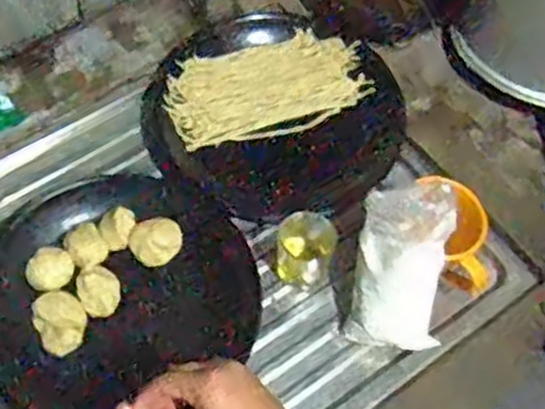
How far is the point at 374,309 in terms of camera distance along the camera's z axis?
0.694 m

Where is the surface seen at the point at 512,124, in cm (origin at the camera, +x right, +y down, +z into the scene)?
(24.9, -8.3, 82.6)

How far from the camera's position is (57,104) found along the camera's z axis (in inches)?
32.10

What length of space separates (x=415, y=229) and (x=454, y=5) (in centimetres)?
29.3

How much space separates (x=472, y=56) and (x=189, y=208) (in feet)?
1.156

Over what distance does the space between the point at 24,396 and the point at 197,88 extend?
35.7 centimetres

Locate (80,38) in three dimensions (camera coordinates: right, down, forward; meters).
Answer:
(-0.208, -0.181, 0.823)

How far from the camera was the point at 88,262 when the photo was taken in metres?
0.705

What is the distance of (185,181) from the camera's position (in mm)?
751

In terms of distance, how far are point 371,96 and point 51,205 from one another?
0.356 metres

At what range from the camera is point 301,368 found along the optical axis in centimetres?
70.1

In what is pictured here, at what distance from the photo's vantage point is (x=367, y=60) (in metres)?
0.843

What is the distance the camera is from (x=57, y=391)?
64.9 cm

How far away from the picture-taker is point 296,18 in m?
0.861

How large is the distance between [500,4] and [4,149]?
0.535 meters

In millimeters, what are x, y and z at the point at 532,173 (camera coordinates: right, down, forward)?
(265, -32, 817)

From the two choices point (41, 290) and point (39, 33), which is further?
point (39, 33)

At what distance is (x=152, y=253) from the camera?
715 millimetres

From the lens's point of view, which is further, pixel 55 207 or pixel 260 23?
pixel 260 23

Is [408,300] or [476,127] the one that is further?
[476,127]

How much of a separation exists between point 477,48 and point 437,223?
26.2 centimetres
